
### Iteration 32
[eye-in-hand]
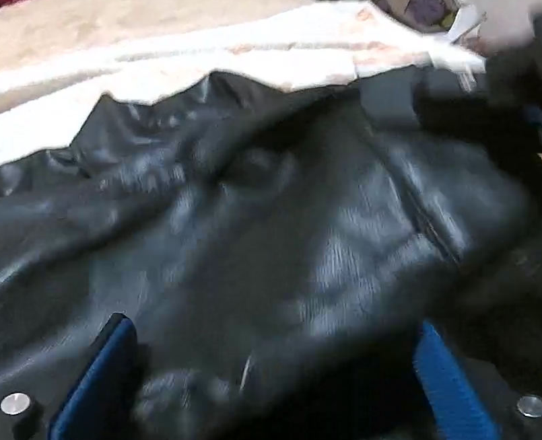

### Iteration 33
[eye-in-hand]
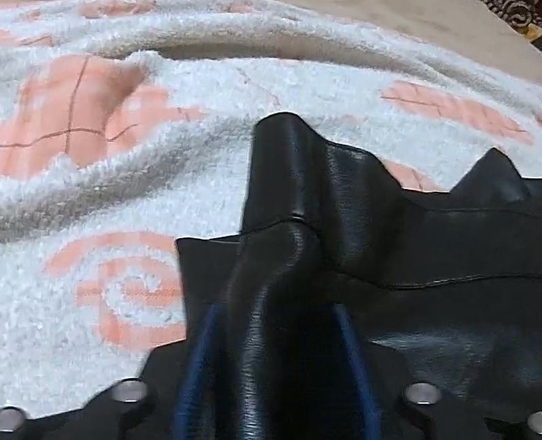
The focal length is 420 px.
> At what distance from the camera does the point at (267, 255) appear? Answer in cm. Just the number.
11.4
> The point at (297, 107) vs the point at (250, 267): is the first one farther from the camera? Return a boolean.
true
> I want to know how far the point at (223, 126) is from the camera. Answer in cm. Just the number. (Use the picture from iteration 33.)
22.5
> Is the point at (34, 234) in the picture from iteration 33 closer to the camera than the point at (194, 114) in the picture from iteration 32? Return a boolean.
true
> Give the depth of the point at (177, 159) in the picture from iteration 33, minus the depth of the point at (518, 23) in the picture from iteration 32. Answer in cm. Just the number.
-122.5
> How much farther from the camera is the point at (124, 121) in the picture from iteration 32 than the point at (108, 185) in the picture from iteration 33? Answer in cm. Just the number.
12.9
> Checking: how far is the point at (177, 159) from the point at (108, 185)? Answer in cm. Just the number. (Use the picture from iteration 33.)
4.0
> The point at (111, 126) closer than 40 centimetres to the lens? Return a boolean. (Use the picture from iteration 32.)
true
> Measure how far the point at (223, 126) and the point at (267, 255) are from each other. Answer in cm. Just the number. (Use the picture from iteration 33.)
13.0
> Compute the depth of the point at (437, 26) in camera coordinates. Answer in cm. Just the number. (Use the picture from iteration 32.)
138.3
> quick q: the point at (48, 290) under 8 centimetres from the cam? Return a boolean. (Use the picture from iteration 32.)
false
